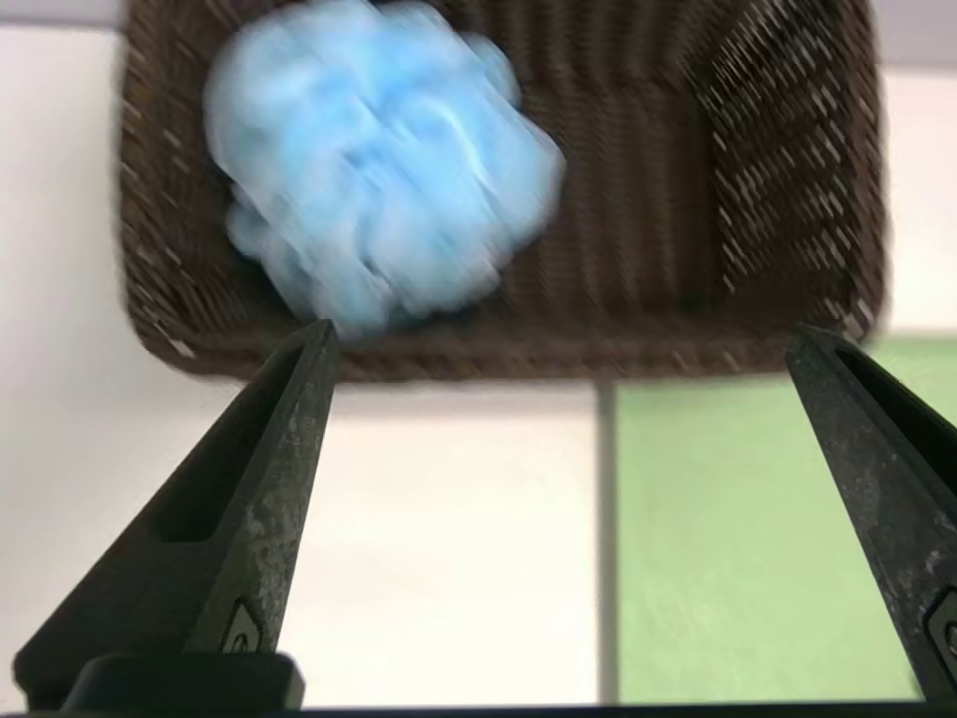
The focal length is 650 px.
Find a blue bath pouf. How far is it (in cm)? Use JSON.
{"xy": [377, 160], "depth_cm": 23.2}
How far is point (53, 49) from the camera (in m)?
0.35
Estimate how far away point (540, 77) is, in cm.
34.8
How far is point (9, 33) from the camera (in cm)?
35.3
